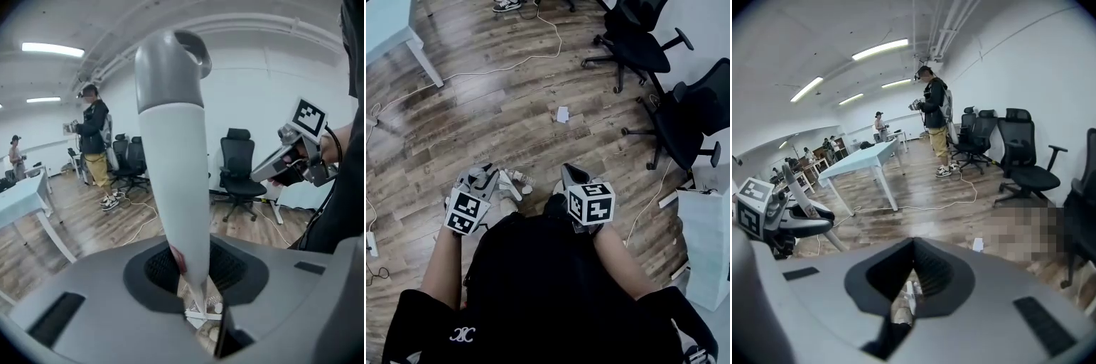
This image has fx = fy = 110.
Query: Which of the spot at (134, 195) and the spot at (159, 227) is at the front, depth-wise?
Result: spot at (159, 227)
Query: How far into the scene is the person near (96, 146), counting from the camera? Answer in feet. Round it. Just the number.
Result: 4
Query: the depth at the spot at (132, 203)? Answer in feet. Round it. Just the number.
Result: 6
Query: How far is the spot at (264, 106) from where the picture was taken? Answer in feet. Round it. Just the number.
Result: 4
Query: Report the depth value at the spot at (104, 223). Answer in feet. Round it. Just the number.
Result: 4
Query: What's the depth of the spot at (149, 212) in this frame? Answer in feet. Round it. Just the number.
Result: 5
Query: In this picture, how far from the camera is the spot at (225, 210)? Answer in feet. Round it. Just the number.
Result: 5
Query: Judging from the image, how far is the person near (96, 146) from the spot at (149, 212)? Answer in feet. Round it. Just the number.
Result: 4
